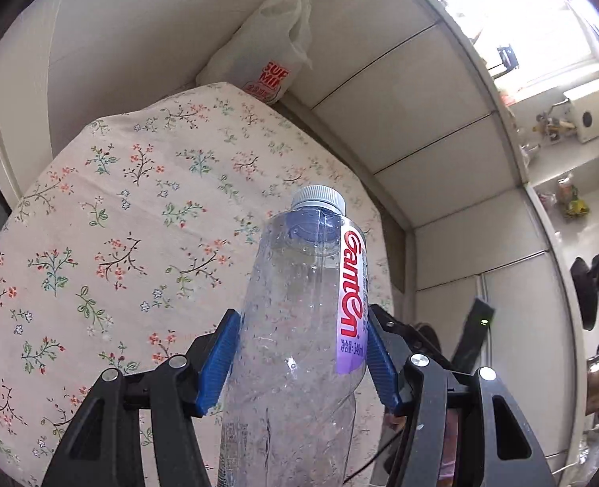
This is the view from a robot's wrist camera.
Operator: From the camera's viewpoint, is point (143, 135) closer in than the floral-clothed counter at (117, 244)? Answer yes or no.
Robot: No
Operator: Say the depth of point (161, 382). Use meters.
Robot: 0.058 meters
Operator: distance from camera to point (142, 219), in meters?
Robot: 0.216 meters
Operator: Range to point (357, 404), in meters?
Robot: 0.327 meters
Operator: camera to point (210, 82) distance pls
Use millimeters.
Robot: 605 millimeters
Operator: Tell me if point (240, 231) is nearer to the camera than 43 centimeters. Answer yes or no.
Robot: Yes
